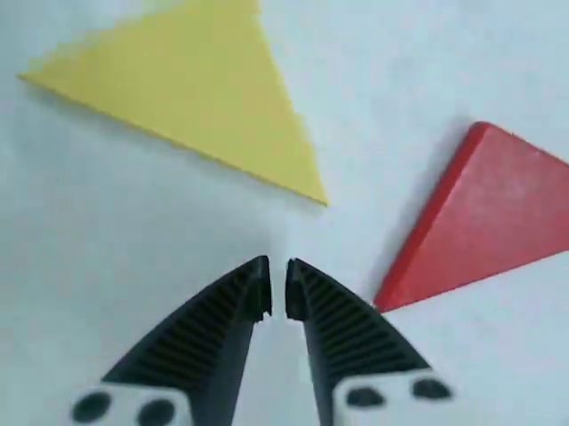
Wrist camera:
**Question:** What's the range from the camera to the red triangle at (489, 223)?
**Answer:** ~12.5 centimetres

**Question:** What's the distance from my viewpoint to the yellow triangle at (196, 89)?
**Answer:** ~12.0 centimetres

**Question:** Guess how far pixel (196, 51) is from the lens.
**Answer:** ~11.8 centimetres

**Question:** Give the 3D distance separating pixel (552, 261) and pixel (479, 237).
**Answer:** ~3.4 centimetres

**Question:** Could you check if pixel (479, 237) is closer to the camera than 5.2 centimetres?
**Answer:** No

